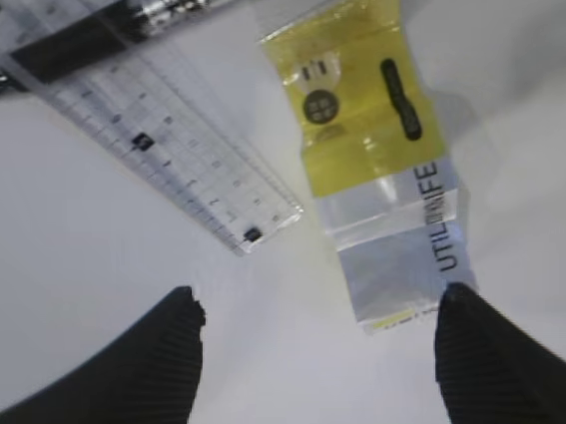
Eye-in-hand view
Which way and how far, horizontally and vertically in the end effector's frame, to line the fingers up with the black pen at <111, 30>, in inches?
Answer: Move 2.1 inches left and 2.3 inches up.
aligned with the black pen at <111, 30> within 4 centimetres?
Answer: no
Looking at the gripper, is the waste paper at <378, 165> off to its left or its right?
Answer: For the waste paper at <378, 165>, it's right.
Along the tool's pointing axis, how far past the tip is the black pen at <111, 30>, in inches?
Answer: Estimated 1.5 inches.
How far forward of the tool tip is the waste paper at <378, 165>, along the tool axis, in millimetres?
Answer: The waste paper at <378, 165>: 28 millimetres.
